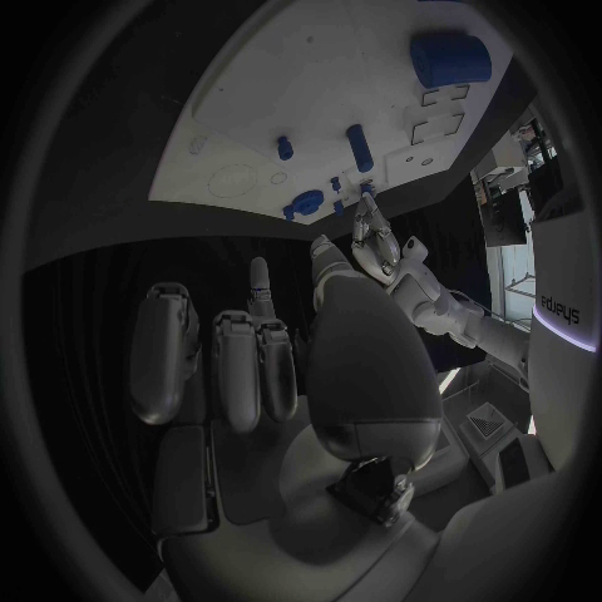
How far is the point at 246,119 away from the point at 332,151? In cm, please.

10.3

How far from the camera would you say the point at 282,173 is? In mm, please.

199

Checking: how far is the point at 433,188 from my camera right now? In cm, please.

36.2

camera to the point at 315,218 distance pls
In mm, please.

432

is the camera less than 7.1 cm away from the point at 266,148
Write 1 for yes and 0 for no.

0

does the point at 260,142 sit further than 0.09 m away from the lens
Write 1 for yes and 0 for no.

1

